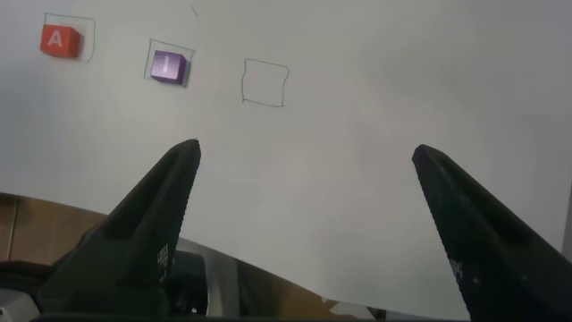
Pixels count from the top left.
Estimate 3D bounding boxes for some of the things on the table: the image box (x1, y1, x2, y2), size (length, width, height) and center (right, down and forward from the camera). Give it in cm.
red letter block: [40, 24, 80, 58]; [3.3, 3.1, 1.6]; [-24.8, -13.0, 31.8] cm
purple cube: [151, 50, 186, 85]; [3.3, 3.1, 1.6]; [-12.8, -10.1, 31.9] cm

